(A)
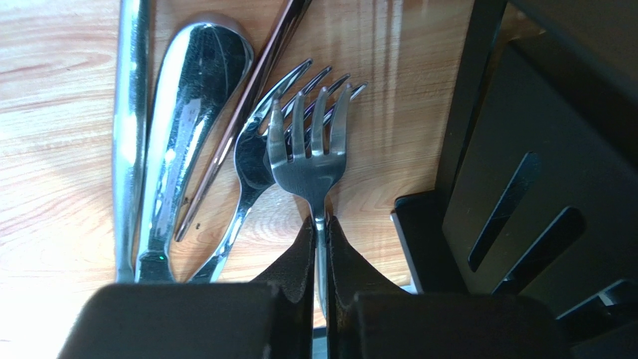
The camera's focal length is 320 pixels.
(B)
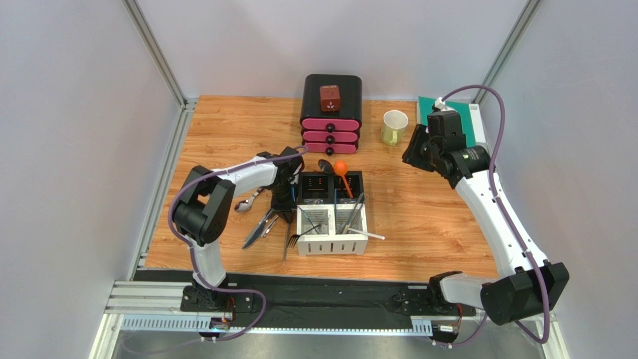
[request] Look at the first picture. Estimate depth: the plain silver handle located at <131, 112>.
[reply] It's 89 millimetres away.
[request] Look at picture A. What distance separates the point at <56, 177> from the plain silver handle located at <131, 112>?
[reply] I'd say 43 millimetres.
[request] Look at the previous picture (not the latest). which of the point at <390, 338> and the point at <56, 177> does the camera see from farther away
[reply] The point at <56, 177> is the more distant one.
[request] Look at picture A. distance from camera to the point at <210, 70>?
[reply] Depth: 83 millimetres.
